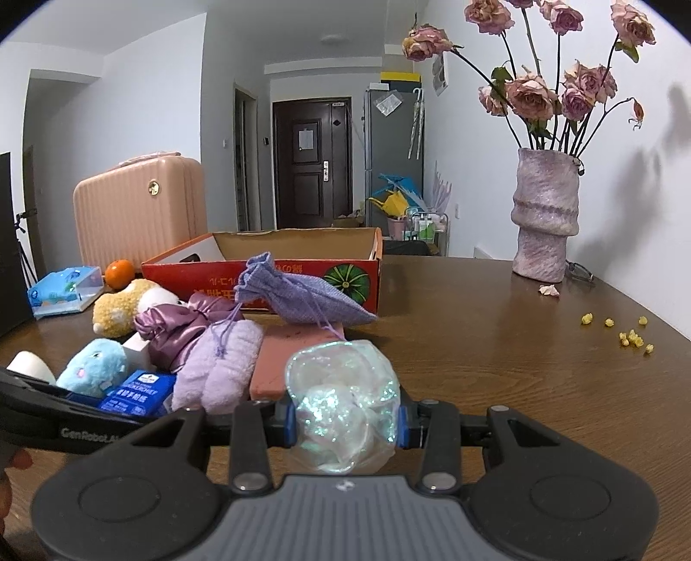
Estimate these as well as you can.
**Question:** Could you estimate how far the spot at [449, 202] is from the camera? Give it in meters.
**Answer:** That's 1.933 meters.

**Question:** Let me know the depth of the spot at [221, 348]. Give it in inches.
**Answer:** I'd say 9.3 inches.

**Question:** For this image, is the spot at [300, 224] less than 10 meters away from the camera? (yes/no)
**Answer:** yes

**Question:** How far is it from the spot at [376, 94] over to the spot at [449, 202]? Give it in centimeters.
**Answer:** Best guess: 150.0 centimeters.

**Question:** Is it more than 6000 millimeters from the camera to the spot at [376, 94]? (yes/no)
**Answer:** no

